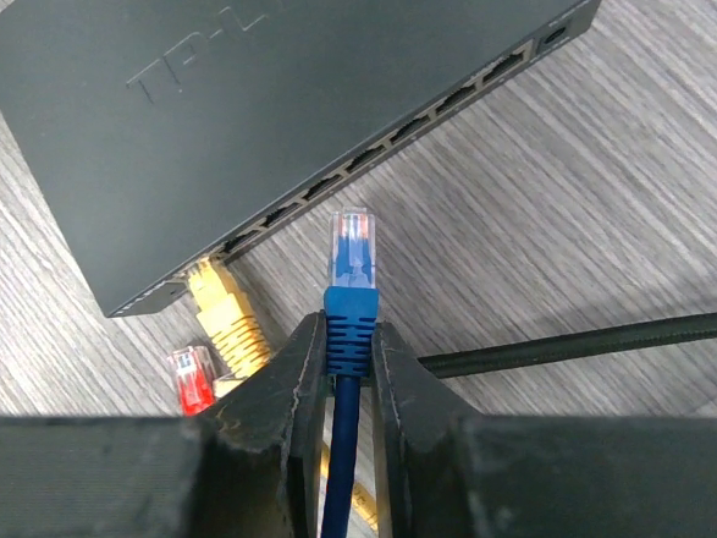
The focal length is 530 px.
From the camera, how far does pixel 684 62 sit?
142mm

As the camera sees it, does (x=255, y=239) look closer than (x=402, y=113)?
No

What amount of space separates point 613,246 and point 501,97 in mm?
53

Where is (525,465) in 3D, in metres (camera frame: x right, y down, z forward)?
(0.010, 0.012, 0.032)

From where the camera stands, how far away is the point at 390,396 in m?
0.090

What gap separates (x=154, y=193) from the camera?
0.485ft

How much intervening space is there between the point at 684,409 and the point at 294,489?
0.121 meters

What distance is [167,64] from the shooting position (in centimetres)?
14.8

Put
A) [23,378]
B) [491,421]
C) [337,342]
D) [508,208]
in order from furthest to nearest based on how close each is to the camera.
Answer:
[23,378]
[508,208]
[337,342]
[491,421]

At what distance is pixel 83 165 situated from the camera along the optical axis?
153 mm

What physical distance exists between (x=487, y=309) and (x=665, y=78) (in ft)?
0.261

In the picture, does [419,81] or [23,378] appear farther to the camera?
[23,378]

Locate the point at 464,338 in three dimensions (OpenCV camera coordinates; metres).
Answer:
(0.031, 0.020, 0.154)

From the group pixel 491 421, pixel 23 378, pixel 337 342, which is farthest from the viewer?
pixel 23 378

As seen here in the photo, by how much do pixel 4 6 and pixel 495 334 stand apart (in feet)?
0.680

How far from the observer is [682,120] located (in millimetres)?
142

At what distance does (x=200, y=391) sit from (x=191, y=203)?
5.8cm

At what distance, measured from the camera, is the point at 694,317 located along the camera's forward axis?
0.438 ft

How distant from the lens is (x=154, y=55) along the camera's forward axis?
0.148m

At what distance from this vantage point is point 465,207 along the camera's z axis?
15.4 cm

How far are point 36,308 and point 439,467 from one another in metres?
0.188

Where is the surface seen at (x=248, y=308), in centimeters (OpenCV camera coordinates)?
(-3.2, 1.2, 15.6)
